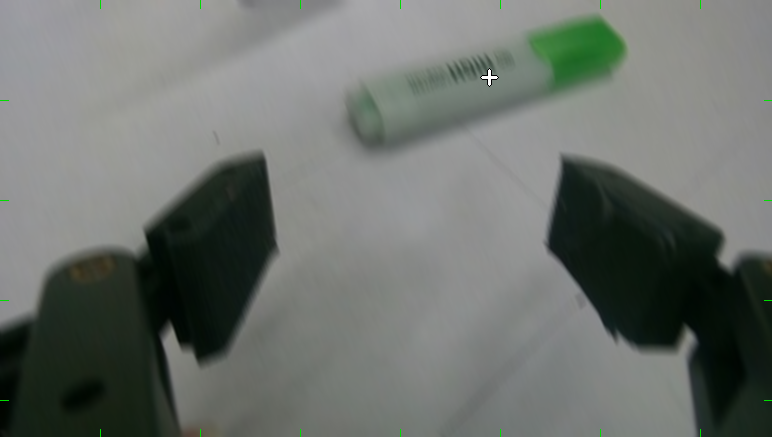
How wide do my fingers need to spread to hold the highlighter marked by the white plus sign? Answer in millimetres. Roughly 23mm.
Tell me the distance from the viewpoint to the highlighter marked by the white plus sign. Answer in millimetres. 152mm or so.
